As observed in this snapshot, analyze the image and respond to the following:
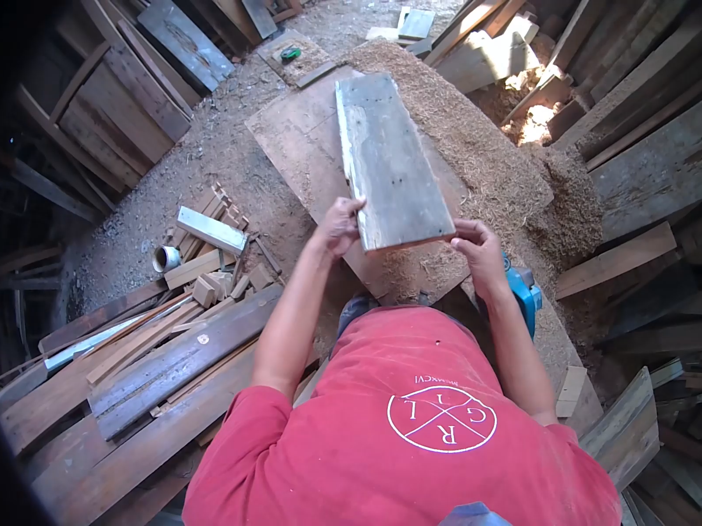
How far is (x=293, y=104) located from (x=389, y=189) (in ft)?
1.868

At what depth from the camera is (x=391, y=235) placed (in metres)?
0.495

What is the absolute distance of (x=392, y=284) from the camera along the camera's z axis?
0.714 metres

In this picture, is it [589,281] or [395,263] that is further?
[589,281]

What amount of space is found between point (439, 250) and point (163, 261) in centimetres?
169.5

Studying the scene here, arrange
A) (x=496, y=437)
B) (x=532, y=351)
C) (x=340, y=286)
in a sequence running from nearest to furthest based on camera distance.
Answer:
(x=496, y=437) → (x=532, y=351) → (x=340, y=286)

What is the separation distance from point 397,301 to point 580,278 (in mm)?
878

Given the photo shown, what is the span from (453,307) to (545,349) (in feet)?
2.181

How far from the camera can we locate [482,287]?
41.5 centimetres

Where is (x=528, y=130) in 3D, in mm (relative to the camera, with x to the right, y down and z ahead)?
(787, -629, 932)

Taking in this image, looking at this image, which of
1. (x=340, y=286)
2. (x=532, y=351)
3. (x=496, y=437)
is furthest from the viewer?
(x=340, y=286)

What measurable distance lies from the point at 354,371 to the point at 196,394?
0.904 metres

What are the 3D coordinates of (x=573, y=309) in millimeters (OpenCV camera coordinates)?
(1038, 214, 943)

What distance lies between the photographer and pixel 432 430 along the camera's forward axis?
198 mm

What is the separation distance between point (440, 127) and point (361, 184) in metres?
0.385

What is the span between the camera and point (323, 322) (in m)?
1.434

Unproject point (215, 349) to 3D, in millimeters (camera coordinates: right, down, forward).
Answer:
(-580, 351, 999)

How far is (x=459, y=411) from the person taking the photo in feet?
0.710

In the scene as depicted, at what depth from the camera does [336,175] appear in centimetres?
76.2

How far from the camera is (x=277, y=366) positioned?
15.34 inches

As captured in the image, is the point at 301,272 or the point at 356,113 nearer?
the point at 301,272

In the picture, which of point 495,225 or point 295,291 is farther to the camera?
point 495,225

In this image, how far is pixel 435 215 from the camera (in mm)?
487
